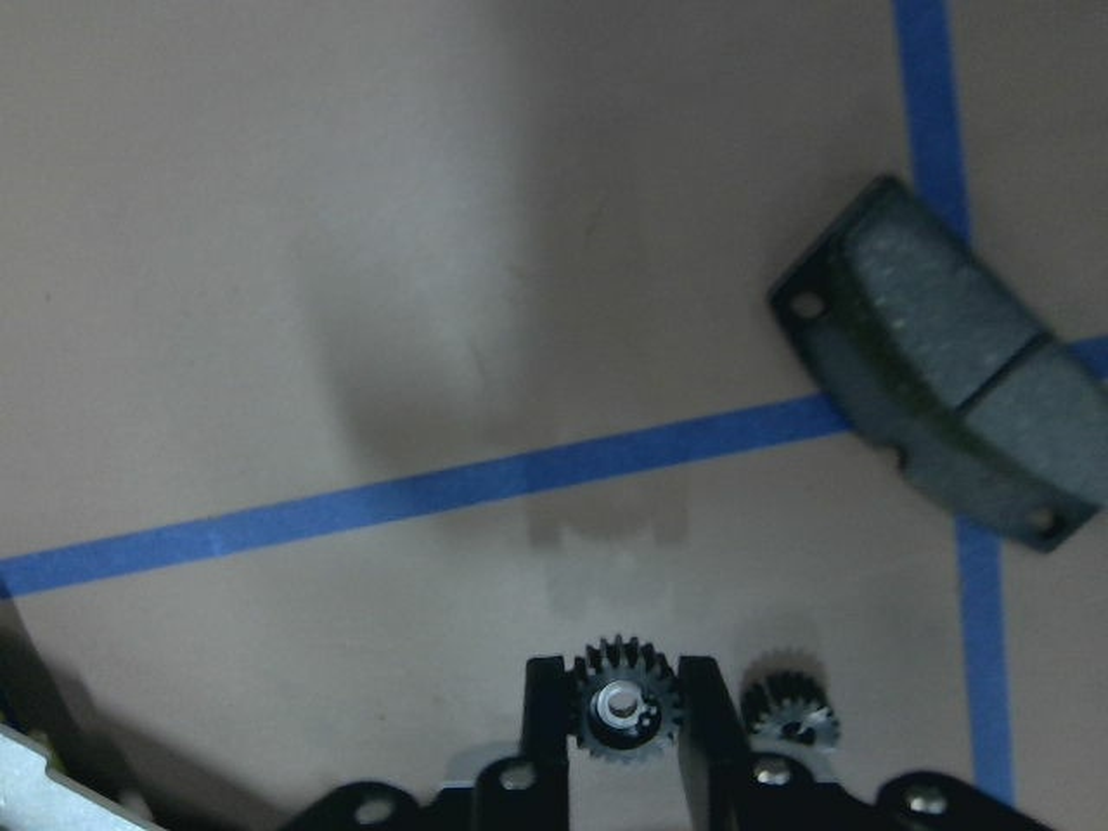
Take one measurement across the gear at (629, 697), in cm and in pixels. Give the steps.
Physical size ~ 1.8 cm
Edge pixels: (578, 700), (680, 696)
Apparent size = sqrt((680 - 578)**2 + (700 - 696)**2) = 102 px
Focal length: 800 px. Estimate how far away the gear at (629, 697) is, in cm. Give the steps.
Depth = focal length * physical size / apparent size = 800 * 1.8 / 102 = 14.1 cm
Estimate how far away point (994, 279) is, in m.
0.16
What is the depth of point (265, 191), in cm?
16.2
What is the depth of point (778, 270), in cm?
16.7
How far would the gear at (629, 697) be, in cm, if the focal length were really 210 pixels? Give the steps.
Depth = focal length * physical size / apparent size = 210 * 1.8 / 102 = 3.7 cm
